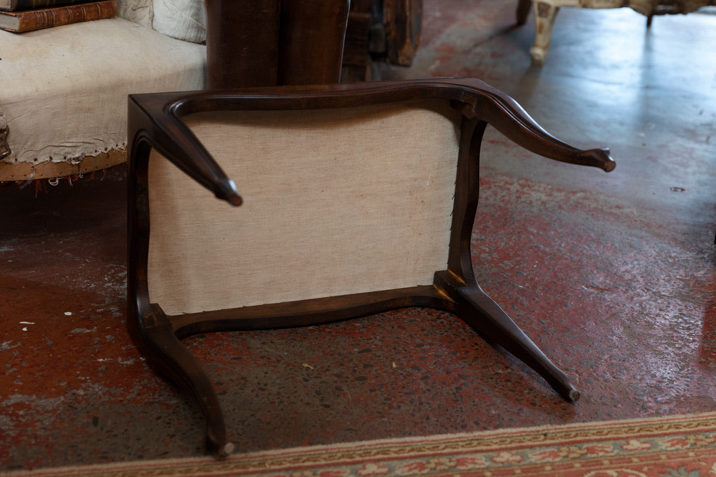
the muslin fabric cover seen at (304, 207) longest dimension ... 51 cm
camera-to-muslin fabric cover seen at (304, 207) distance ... 178 cm
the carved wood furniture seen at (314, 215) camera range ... 179 cm
